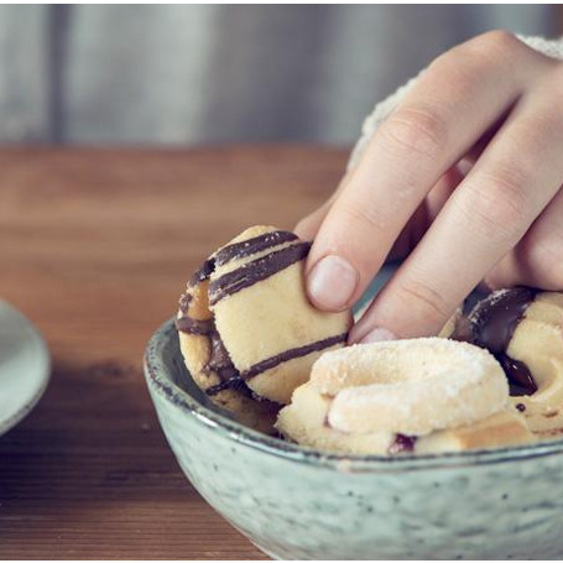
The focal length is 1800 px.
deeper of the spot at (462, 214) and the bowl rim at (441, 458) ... The spot at (462, 214)
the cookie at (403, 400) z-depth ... 14 in
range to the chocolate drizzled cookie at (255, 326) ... 15 in
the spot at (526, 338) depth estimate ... 16 in
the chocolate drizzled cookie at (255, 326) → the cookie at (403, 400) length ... 2 in
